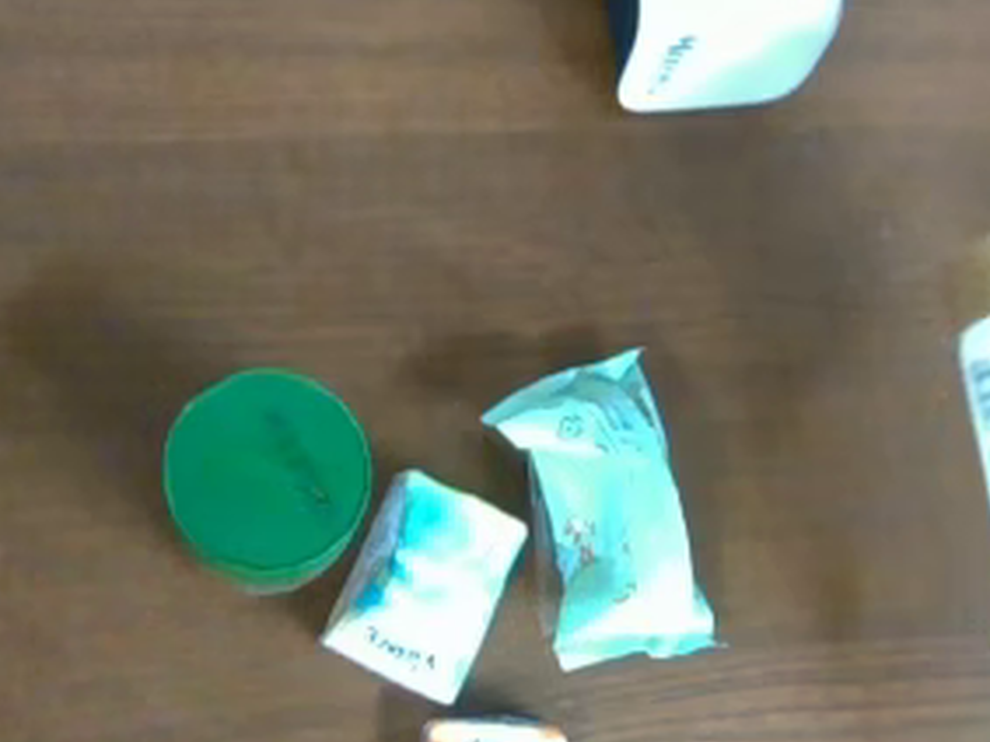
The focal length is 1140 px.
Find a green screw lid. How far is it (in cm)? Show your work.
Location: (267, 467)
Edge pixels: (267, 372), (267, 589)
Size in pixels = 589 - 372 = 217 px
Real size ≈ 6.9 cm
Distance from the camera = focal length · real size / size in pixels = 1140 · 6.9 / 217 = 36.2 cm
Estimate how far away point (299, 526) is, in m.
0.36
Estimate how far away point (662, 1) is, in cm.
44.2
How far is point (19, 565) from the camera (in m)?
0.42
